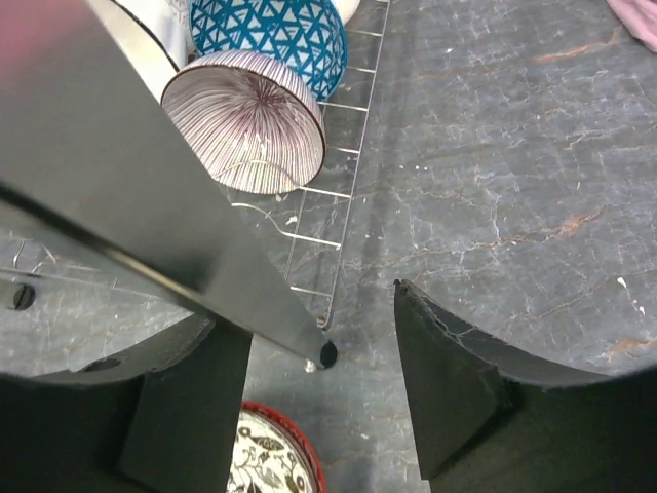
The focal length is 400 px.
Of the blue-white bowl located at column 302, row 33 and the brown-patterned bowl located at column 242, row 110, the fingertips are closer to the brown-patterned bowl.
